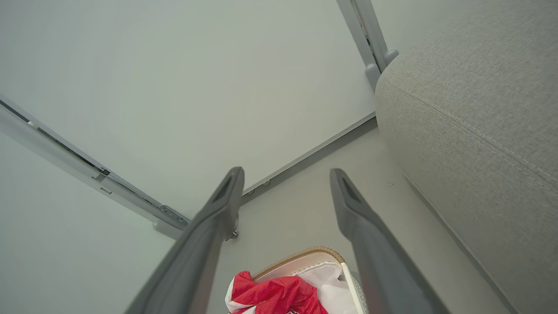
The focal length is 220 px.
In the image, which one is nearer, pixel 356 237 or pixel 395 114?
pixel 356 237

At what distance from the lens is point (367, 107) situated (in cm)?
73.0

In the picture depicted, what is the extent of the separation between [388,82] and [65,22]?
799 millimetres

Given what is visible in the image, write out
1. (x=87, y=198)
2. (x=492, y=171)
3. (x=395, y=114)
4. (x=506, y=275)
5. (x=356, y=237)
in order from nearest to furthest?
(x=356, y=237)
(x=492, y=171)
(x=506, y=275)
(x=395, y=114)
(x=87, y=198)

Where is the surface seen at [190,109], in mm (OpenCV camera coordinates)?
(-283, -153, 691)

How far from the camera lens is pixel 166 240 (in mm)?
809

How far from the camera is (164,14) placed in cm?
54.3

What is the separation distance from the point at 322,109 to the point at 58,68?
31.51 inches

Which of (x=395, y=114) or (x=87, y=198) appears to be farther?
(x=87, y=198)

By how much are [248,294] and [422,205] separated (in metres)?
0.46

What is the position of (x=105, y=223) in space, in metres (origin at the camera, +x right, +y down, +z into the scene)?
(-0.544, 0.211, 0.659)

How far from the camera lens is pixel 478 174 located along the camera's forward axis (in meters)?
0.22

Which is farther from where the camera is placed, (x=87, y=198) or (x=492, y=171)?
(x=87, y=198)

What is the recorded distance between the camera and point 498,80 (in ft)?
0.72

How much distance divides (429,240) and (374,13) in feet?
1.94

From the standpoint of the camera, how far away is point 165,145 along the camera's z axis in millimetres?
759

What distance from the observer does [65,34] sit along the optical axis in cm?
53.9

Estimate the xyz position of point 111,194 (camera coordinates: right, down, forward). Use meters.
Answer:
(-0.572, 0.129, 0.721)

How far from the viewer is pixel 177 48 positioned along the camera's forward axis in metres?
0.59

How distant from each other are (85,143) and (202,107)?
0.44 m

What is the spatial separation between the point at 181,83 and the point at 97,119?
0.31 meters

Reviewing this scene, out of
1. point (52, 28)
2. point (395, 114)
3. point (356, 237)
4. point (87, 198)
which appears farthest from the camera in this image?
point (87, 198)

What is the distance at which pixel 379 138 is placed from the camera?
2.444 ft
